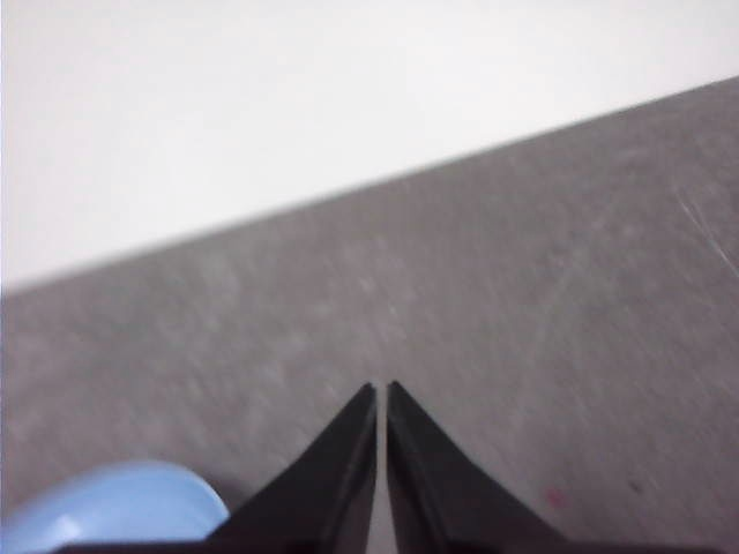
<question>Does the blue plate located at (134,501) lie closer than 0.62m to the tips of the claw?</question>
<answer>Yes.</answer>
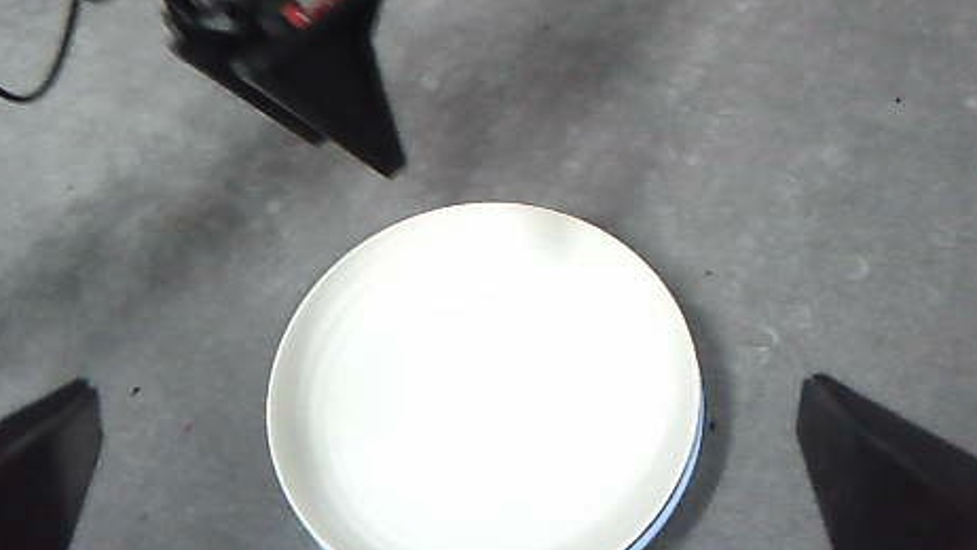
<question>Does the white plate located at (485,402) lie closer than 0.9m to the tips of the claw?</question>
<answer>Yes.</answer>
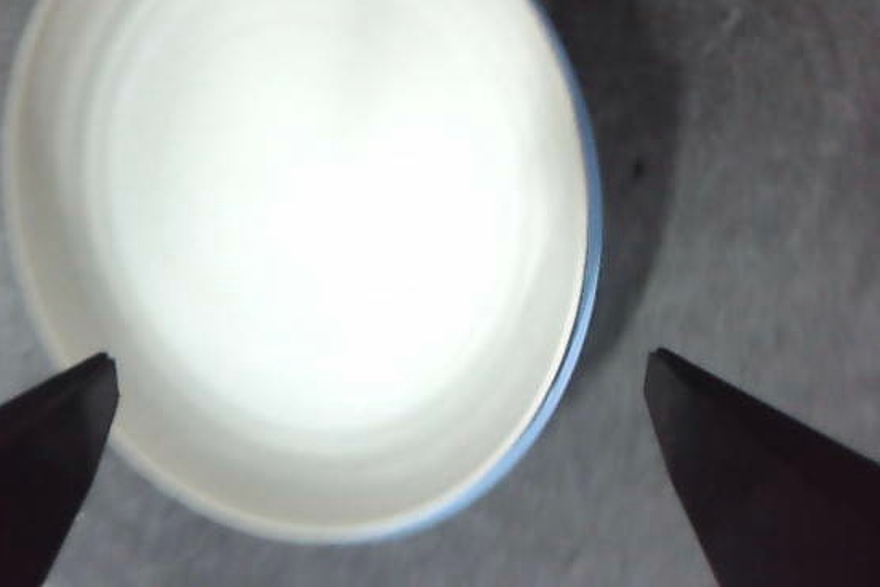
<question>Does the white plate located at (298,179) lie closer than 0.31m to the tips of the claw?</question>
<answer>Yes.</answer>
